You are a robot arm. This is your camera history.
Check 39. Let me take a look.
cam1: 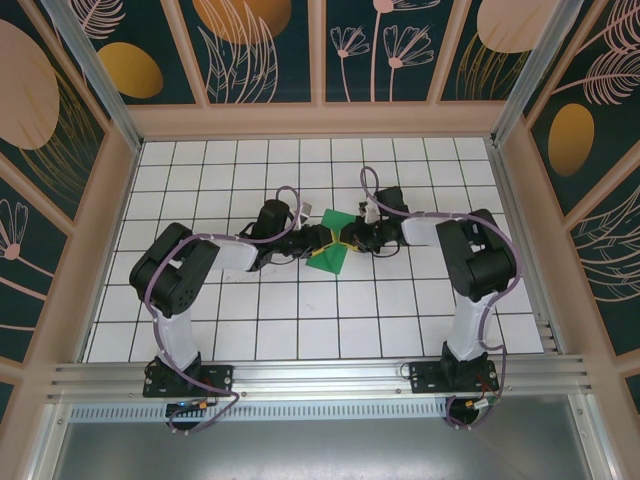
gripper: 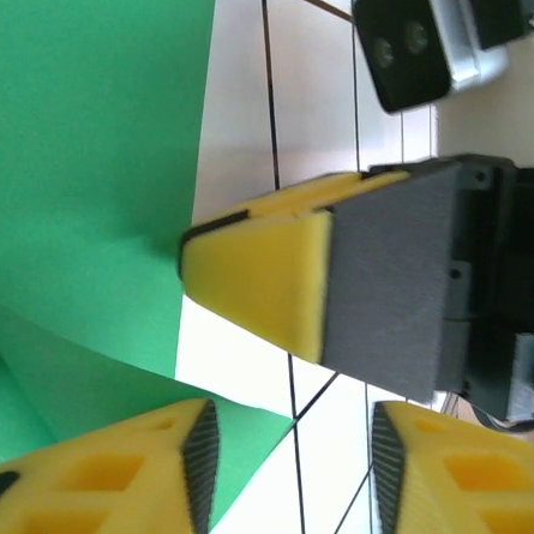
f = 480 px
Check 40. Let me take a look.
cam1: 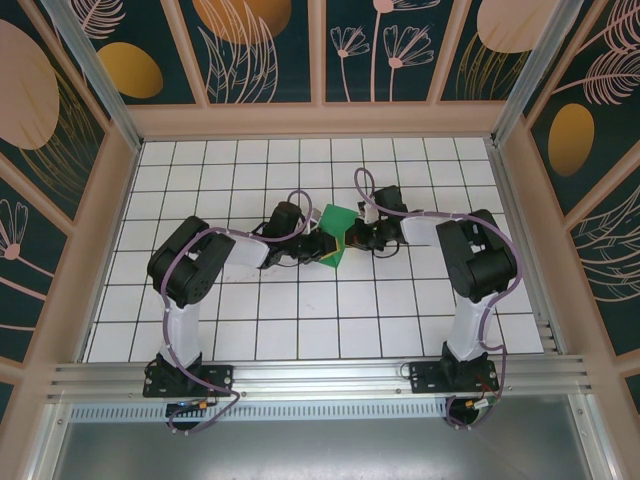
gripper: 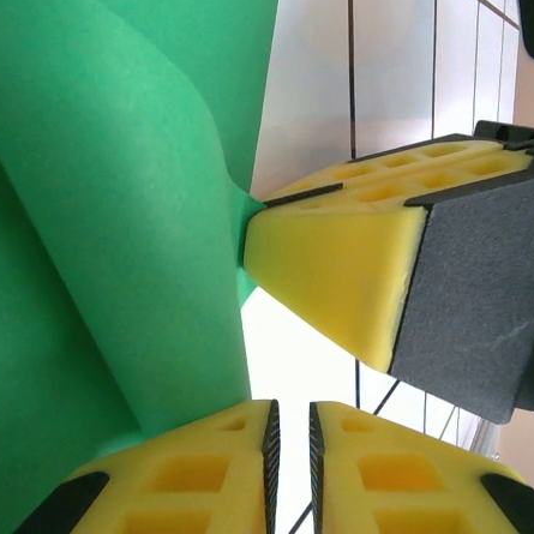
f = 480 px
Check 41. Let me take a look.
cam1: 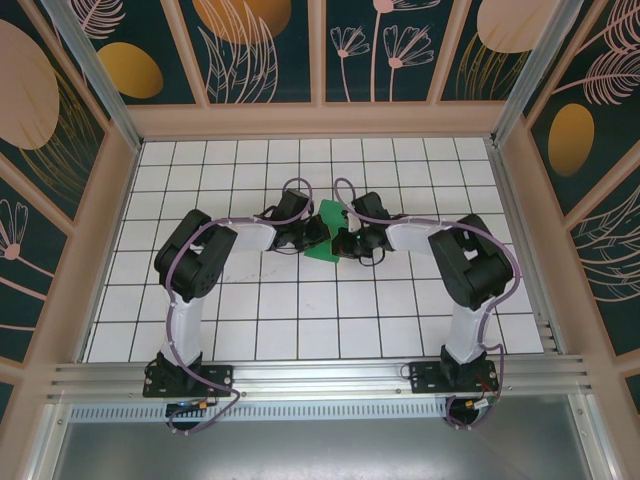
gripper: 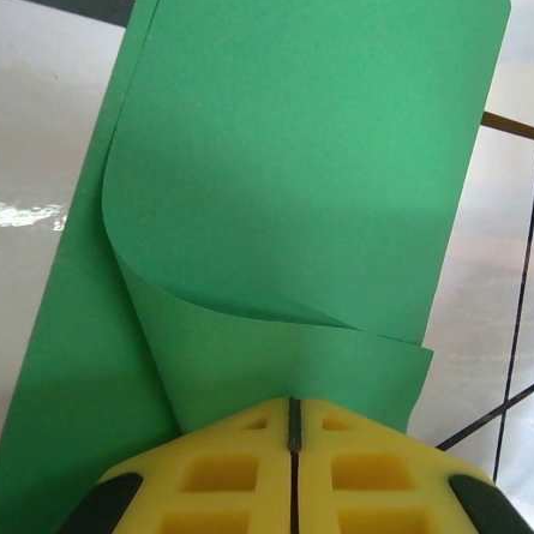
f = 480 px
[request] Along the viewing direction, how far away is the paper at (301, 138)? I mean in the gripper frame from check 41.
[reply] Measured from the camera, the paper at (301, 138) is 8.8 centimetres away.
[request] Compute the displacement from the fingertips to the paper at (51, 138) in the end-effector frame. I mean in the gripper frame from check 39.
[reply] The fingertips will meet the paper at (51, 138) after a gripper-frame move of 5.8 centimetres left, 4.6 centimetres up and 4.4 centimetres forward.
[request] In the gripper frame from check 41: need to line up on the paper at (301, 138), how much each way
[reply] You point straight at the paper at (301, 138) after moving 0.1 centimetres right and 5.1 centimetres up.
